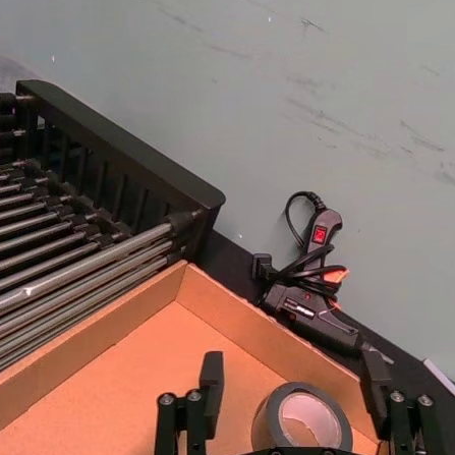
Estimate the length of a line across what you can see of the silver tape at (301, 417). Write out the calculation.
Real span: about 5.4 cm
Opposite edges: (263, 412), (345, 417)
Span in pixels = sqrt((345 - 263)^2 + (417 - 412)^2) = 82 px
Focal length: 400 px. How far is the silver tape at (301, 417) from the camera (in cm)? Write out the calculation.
Depth = focal length * real span / span in pixels = 400 * 5.4 / 82 = 26.3 cm
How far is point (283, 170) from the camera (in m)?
0.371
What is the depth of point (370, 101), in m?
0.317
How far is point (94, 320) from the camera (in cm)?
23.1
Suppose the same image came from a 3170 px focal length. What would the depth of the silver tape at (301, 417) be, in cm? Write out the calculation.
Depth = focal length * real span / span in pixels = 3170 * 5.4 / 82 = 208.8 cm
